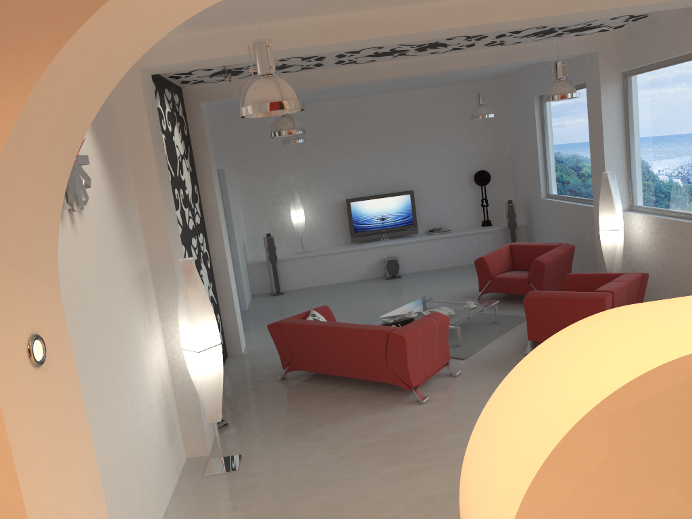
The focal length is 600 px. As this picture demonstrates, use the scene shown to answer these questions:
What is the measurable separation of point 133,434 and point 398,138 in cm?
904

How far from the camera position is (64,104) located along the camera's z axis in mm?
1708

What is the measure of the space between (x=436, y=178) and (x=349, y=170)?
179 cm

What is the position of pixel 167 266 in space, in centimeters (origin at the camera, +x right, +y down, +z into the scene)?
(-148, 6, 497)

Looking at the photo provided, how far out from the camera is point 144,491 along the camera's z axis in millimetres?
4088

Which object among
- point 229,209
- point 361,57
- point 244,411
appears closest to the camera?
point 244,411

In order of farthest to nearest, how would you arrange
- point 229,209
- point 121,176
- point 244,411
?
point 229,209 > point 244,411 > point 121,176

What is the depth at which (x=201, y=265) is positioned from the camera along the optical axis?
7.12 metres

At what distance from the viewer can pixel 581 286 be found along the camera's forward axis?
7014 mm

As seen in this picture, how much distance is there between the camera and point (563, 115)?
383 inches

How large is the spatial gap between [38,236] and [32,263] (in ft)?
0.28

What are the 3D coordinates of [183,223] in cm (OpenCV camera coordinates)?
(-175, -39, 645)

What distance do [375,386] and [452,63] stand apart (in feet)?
13.7

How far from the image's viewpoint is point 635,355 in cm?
182

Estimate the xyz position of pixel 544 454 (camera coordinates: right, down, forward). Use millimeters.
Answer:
(582, 572, 1758)

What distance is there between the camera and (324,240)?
12.2m

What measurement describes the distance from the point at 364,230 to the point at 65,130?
402 inches

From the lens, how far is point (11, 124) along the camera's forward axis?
150 centimetres

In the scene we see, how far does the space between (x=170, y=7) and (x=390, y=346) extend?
171 inches

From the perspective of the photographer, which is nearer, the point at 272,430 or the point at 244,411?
the point at 272,430

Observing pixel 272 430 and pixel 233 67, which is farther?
pixel 233 67

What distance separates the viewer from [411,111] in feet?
38.9

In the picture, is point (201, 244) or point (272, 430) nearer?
point (272, 430)
